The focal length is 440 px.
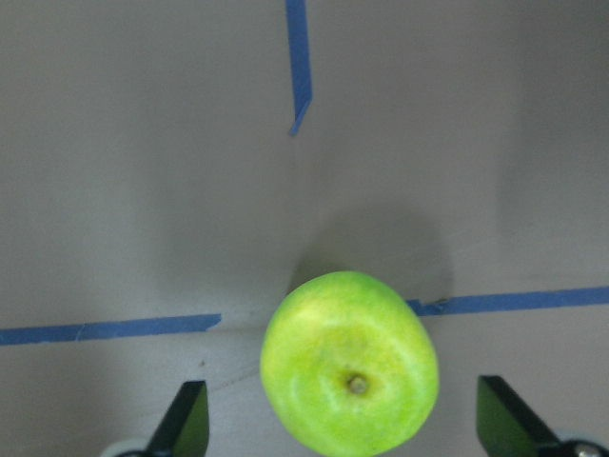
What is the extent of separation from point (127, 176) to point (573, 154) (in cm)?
22.2

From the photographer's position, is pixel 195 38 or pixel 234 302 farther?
pixel 234 302

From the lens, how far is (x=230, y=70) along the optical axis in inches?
8.45

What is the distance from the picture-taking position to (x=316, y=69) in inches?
8.39

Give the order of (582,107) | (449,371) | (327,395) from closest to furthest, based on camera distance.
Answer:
(327,395)
(582,107)
(449,371)

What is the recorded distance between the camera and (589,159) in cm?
21.5

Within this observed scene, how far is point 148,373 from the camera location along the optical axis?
0.795 feet

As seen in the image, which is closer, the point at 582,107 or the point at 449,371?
the point at 582,107

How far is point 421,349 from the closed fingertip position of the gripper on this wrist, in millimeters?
49

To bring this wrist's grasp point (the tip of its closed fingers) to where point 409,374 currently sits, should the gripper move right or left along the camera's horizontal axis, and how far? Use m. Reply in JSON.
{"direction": "right", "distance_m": 0.032}

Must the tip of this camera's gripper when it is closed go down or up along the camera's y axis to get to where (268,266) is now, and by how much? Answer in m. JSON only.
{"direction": "up", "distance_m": 0.038}

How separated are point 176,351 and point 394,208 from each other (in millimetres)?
139

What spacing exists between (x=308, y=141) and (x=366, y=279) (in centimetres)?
7.3

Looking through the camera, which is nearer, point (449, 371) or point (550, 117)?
point (550, 117)

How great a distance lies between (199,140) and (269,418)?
15.4cm

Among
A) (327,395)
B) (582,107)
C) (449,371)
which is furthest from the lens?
(449,371)

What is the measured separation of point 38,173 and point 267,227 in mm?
121

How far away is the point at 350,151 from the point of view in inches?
8.62

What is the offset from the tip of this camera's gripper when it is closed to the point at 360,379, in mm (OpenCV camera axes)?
(11, 7, 30)

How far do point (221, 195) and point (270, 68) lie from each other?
0.067 m

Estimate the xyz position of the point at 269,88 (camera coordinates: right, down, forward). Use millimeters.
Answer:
(-18, -68, 215)

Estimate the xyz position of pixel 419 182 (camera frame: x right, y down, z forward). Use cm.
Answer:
(5.6, -2.3, 22.0)

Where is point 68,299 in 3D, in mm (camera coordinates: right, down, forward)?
(-128, 38, 237)

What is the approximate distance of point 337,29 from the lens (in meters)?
0.210

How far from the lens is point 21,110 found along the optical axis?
0.728 ft

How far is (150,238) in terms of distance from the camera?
0.753 ft

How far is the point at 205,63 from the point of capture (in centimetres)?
21.5
